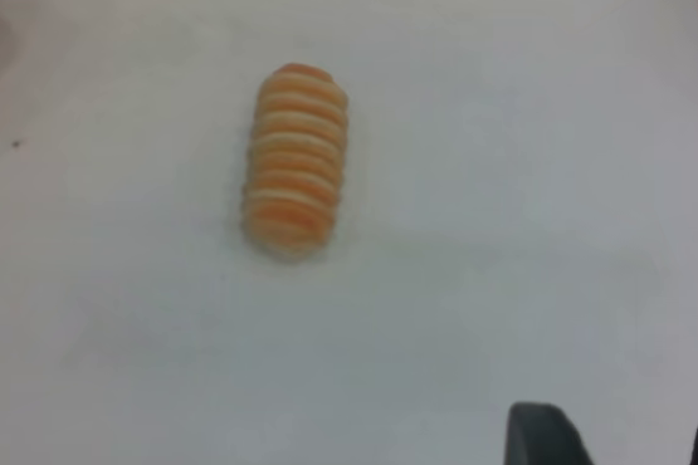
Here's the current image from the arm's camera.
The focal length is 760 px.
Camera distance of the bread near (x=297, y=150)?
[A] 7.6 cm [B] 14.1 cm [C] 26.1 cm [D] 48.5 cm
D

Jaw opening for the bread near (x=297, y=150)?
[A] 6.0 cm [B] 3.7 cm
A

